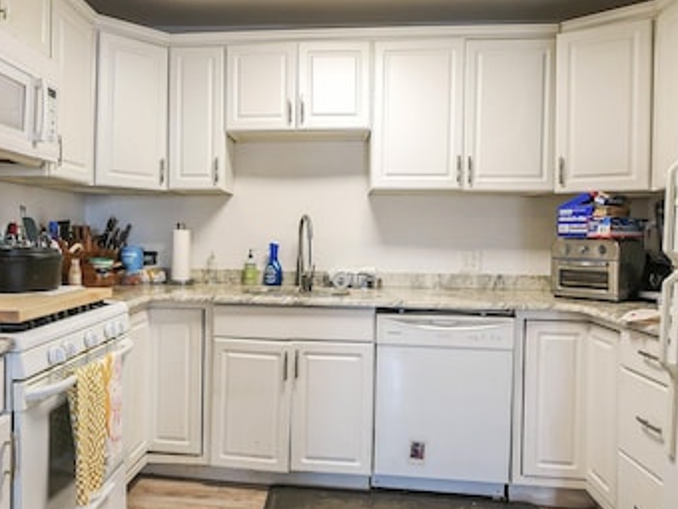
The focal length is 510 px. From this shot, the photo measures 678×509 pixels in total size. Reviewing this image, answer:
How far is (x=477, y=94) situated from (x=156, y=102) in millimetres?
1663

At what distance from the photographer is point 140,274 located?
277 cm

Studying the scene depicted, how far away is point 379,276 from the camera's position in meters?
2.99

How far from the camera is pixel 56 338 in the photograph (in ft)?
4.80

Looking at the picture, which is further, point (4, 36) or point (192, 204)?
point (192, 204)

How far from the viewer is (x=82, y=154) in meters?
2.29

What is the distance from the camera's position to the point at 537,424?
95.6 inches

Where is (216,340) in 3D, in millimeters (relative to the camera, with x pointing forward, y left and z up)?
(2397, 599, -412)

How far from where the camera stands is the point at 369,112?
2.68 metres

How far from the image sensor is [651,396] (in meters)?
1.95

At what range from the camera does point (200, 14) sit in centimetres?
279

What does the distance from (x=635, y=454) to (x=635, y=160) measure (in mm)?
1289

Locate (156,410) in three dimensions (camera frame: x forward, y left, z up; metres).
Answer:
(2.41, 0.90, -0.76)

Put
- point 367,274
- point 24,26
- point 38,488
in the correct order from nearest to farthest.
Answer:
point 38,488 → point 24,26 → point 367,274

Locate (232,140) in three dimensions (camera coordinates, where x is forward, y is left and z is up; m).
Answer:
(2.87, 0.62, 0.65)

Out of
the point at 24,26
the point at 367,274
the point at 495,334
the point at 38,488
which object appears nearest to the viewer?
the point at 38,488

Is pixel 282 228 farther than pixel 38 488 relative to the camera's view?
Yes

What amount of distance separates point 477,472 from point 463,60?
1992mm

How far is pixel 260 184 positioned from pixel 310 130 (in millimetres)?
485

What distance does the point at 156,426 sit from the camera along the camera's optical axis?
241 cm

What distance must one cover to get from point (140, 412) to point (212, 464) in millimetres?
436

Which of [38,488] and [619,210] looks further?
[619,210]

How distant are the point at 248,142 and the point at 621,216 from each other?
6.36 feet
